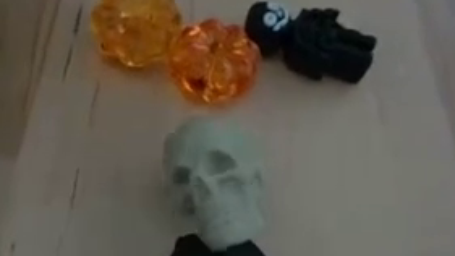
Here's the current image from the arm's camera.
How wide does the orange ball at (216,54) measure? A rough figure will do.
1 in
Tell me how long the pale skull at (211,157) is, end to end. A rough figure will do.
1 in
I'm wondering whether the pale skull at (211,157) is less wide than 2 in. Yes or no?
yes
